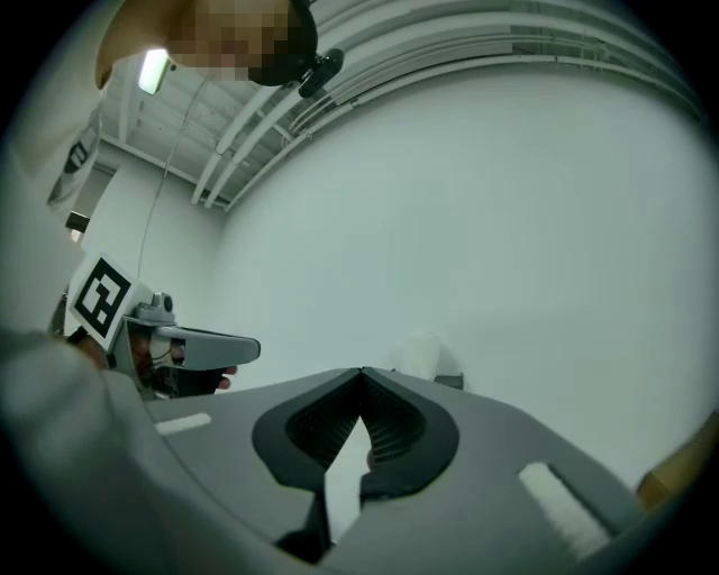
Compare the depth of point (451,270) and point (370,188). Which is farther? point (370,188)
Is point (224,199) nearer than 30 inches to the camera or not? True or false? false
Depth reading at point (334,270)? 23.3 inches
